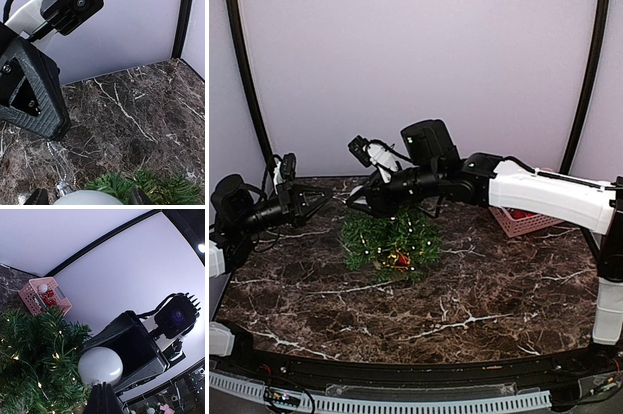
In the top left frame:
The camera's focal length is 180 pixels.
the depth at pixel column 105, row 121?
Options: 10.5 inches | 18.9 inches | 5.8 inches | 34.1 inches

18.9 inches

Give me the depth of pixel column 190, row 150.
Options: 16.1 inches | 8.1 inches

16.1 inches

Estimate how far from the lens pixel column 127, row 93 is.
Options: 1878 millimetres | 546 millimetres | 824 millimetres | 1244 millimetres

546 millimetres

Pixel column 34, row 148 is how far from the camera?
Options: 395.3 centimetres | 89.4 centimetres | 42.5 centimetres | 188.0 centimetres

42.5 centimetres

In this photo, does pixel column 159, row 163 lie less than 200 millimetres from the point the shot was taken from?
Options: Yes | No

No

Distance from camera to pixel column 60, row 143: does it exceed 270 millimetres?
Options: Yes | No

Yes

